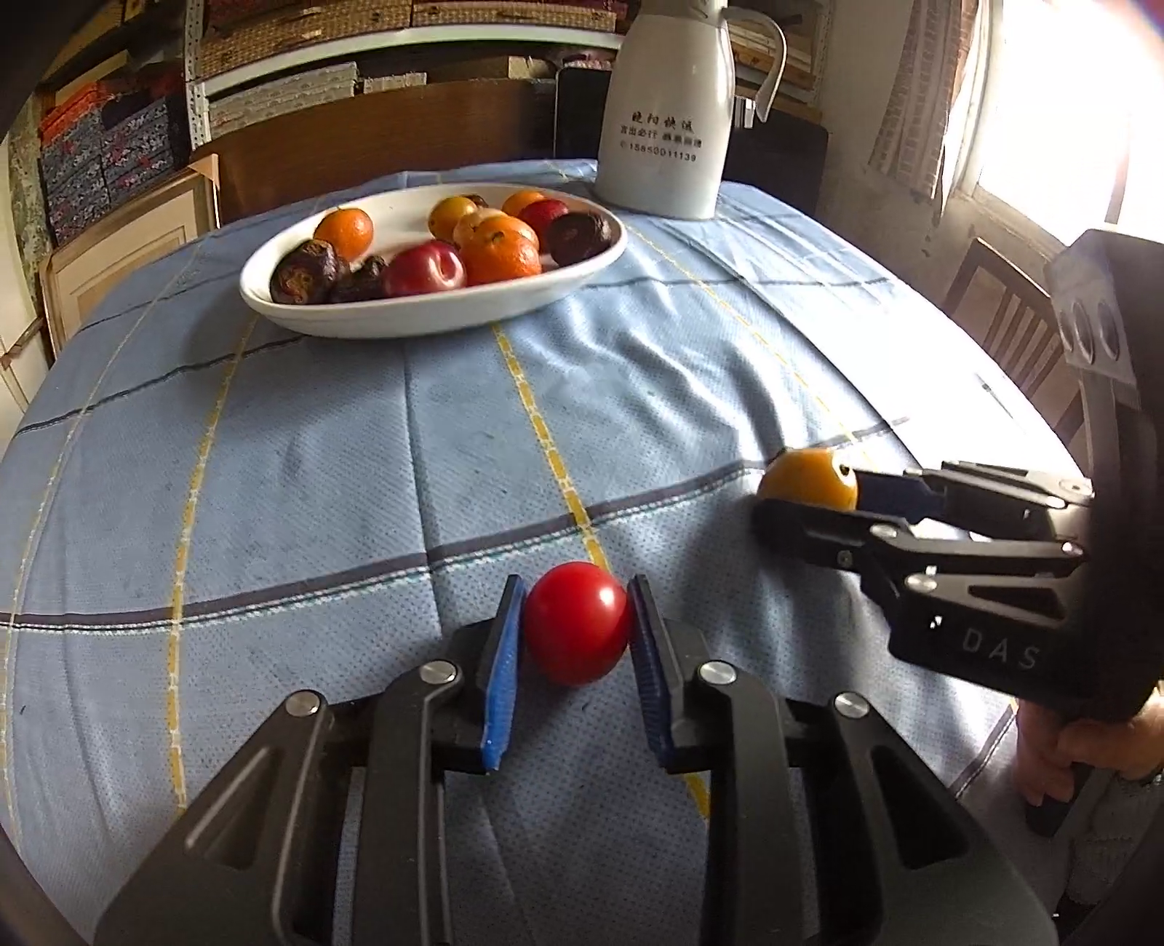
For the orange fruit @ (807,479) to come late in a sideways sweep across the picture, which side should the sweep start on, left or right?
Left.
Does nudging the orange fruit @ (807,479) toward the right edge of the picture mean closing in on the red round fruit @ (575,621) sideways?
No.
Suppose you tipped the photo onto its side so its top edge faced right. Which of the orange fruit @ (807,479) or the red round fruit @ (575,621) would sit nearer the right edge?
The orange fruit.
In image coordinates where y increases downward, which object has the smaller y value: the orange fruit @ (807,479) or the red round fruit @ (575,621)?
The orange fruit.
